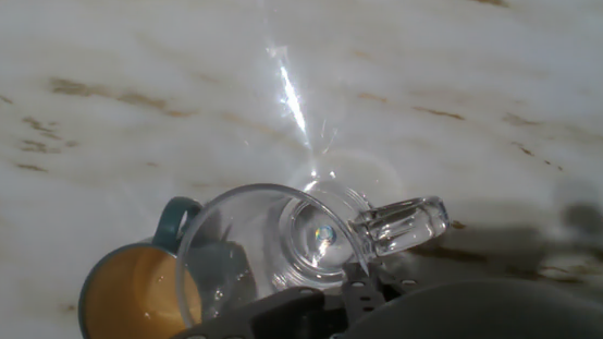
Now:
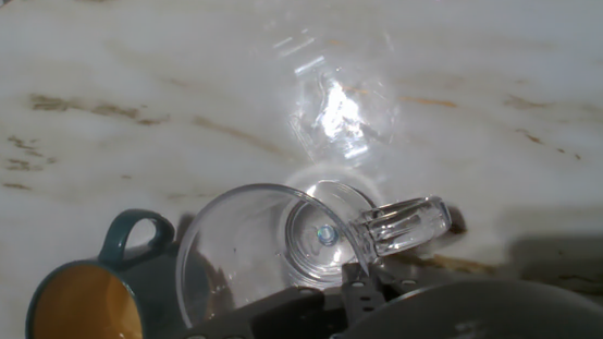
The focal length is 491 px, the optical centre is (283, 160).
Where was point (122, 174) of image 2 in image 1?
[146, 162]
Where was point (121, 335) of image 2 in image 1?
[146, 314]
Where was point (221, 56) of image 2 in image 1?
[251, 56]
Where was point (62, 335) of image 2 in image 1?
[106, 313]
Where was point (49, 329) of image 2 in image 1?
[97, 307]
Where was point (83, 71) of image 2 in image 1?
[109, 59]
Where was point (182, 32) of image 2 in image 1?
[213, 30]
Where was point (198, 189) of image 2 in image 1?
[223, 179]
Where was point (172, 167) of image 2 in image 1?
[198, 157]
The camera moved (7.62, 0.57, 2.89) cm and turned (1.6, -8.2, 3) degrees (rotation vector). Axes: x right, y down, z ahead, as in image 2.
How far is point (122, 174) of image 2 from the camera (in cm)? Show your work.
Match in image 1: (146, 162)
Lens distortion: small
Without the rotation = (146, 162) rotated by (-1.6, 8.2, -3) degrees = (220, 181)
Disparity in x = 220 - 122 = 98 px
Pixels from centre = 220 - 283 = -63 px
Depth = (focal length * move right - pixels from centre * move ahead) / disparity = (491 * 7.62 - (-63) * 2.89) / 98 = (3741.42 - (-182.07)) / 98 = 3923.49 / 98 = 40.0 cm
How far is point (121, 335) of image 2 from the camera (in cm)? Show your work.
Match in image 1: (146, 314)
Lens distortion: small
Without the rotation = (146, 314) rotated by (-1.6, 8.2, -3) degrees = (227, 330)
Disparity in x = 227 - 121 = 106 px
Pixels from centre = 227 - 283 = -56 px
Depth = (focal length * move right - pixels from centre * move ahead) / disparity = (491 * 7.62 - (-56) * 2.89) / 106 = (3741.42 - (-161.84)) / 106 = 3903.26 / 106 = 36.8 cm
